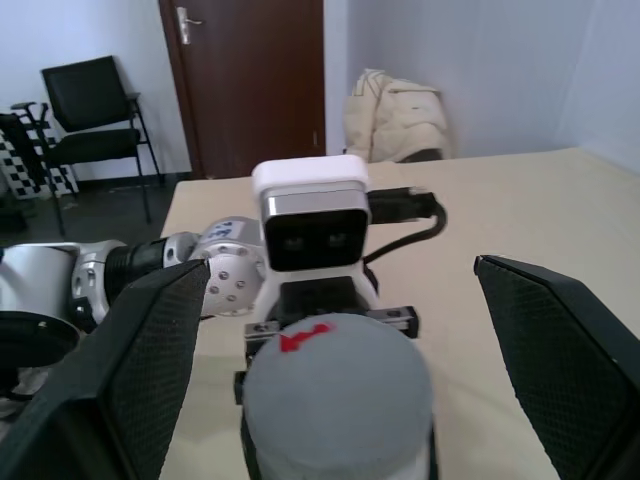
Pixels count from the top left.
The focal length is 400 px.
Query: What's the camera's distance to point (342, 356)? (Unit: centimetres)
Result: 10.3 cm
Query: I'd like to know the distance between the lid at pixel (337, 401) and point (333, 390). (Unit: centimetres)
Result: 0.3 cm
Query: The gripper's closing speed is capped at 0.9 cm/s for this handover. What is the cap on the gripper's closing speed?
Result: 0.9 cm/s
Query: In this picture, how far from the camera is the lid at pixel (337, 401)? (Unit: centimetres)
Result: 9.2 cm
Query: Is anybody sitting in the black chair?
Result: No, the black chair is empty.
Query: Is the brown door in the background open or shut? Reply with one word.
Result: Shut
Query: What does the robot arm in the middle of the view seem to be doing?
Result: Holding a grey-topped round object
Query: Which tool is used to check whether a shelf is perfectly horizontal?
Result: A spirit level
